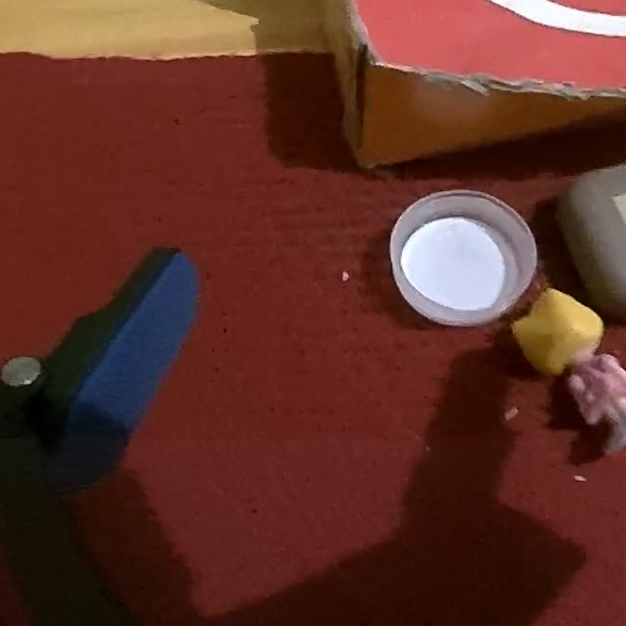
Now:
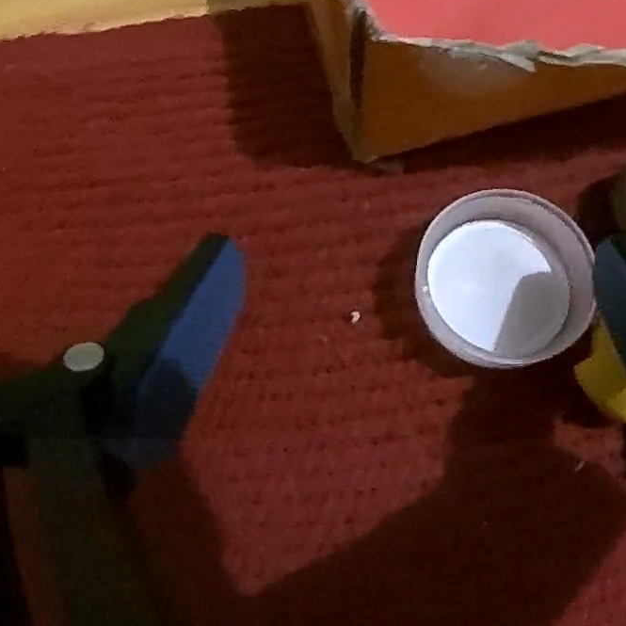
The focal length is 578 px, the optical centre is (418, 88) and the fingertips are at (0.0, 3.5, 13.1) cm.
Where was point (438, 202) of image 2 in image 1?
[416, 199]
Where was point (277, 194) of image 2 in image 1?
[294, 187]
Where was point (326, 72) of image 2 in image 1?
[342, 101]
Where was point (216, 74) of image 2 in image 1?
[256, 98]
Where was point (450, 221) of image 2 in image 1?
[425, 213]
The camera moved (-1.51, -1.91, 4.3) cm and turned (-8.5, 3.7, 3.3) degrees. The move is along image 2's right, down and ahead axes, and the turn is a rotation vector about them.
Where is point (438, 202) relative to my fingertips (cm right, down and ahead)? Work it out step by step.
In image 1: (416, 199)
Lens distortion: small
Corrected for the turn = (416, 199) rotated by (8.5, -3.7, -3.3) degrees = (383, 113)
Disparity in y = 113 − 202 = -89 px
Pixels from centre = 113 − 88 = 25 px
Depth = (focal length × move down − pixels from centre × move ahead) / disparity = (578 × (-1.91) − 25 × 4.3) / (-89) = (-1103.98 − 107.5) / (-89) = -1211.48 / (-89) = 13.6 cm
Right of the camera = (x − centre x) × depth / focal length = (438 − 418) × 13.6 / 578 = 0.5 cm
Down from the camera = (y − centre y) × depth / focal length = (202 − 88) × 13.6 / 578 = 2.7 cm
From the fingertips = (right, down, depth) − fingertips = (0.5, 2.7, 13.6) − (0.0, 3.5, 13.1) = (0.5, -0.8, 0.5) cm
Would closing now pinch that exact spot? maybe
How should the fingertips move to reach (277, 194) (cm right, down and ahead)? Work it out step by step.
In image 1: (294, 187)
Lens distortion: small
Corrected for the turn = (294, 187) rotated by (8.5, -3.7, -3.3) degrees = (260, 109)
Disparity in y = 109 − 194 = -85 px
Pixels from centre = 109 − 88 = 21 px
Depth = (focal length × move down − pixels from centre × move ahead) / disparity = (578 × (-1.91) − 21 × 4.3) / (-85) = (-1103.98 − 90.3) / (-85) = -1194.28 / (-85) = 14.1 cm
Right of the camera = (x − centre x) × depth / focal length = (277 − 418) × 14.1 / 578 = -3.4 cm
Down from the camera = (y − centre y) × depth / focal length = (194 − 88) × 14.1 / 578 = 2.6 cm
From the fingertips = (right, down, depth) − fingertips = (-3.4, 2.6, 14.1) − (0.0, 3.5, 13.1) = (-3.4, -0.9, 1.0) cm
Would closing now pinch that exact spot? maybe
